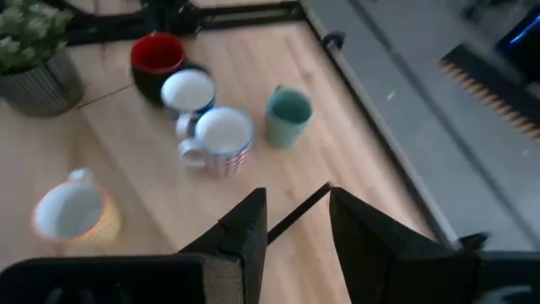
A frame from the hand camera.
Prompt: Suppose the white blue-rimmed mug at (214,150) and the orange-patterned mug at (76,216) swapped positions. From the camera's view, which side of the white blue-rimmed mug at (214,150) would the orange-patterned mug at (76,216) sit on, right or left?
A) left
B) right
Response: B

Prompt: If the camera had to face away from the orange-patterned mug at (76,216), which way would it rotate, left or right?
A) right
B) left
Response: A

